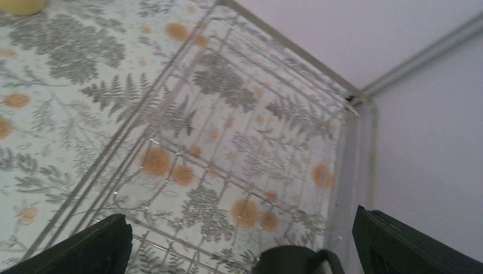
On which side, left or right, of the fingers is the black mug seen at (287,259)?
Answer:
right
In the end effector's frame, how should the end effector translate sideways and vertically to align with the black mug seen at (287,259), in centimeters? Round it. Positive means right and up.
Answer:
4, -15
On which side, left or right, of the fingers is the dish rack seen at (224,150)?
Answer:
left
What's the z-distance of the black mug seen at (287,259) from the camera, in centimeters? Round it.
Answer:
26
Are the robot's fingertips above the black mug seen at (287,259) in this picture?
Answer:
yes
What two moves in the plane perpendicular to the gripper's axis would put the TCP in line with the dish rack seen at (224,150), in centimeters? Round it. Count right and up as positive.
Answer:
-4, -11
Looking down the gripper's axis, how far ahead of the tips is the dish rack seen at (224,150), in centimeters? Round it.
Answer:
26
